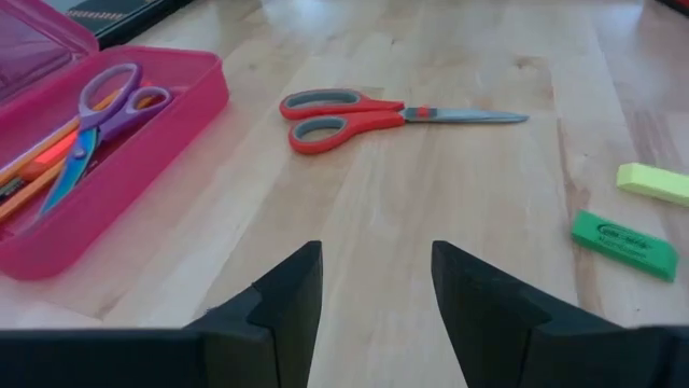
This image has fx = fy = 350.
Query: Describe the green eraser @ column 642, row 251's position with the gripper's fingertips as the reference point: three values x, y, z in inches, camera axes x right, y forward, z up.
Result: (5.6, 2.7, -0.4)
